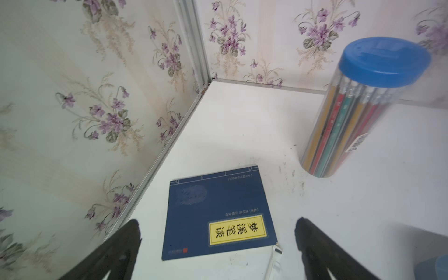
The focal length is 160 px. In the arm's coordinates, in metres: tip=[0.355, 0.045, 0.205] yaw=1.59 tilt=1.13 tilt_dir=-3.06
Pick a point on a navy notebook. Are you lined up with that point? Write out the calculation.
Navy notebook: at (216, 210)
Where the gripper would land, going straight down: (236, 251)
Gap right in the picture ~ -0.033 m
Gap up in the picture ~ 0.058 m
Picture right, in the arm's axes = (cos(yaw), sin(yaw)) = (cos(1.59), sin(1.59)) = (-0.019, 1.000)
Picture up, in the arm's axes = (-sin(yaw), cos(yaw)) = (-1.000, -0.019)
Move = gap right * picture right + gap up * picture up = -0.033 * (-0.019, 1.000) + 0.058 * (-1.000, -0.019) = (-0.057, -0.034) m
New position = tip + move = (0.355, 0.045) + (-0.057, -0.034) = (0.298, 0.011) m
Length of the move = sqrt((-0.057)**2 + (-0.034)**2) = 0.066 m
Lined up (within 0.02 m)? 0.066 >= 0.02, so no
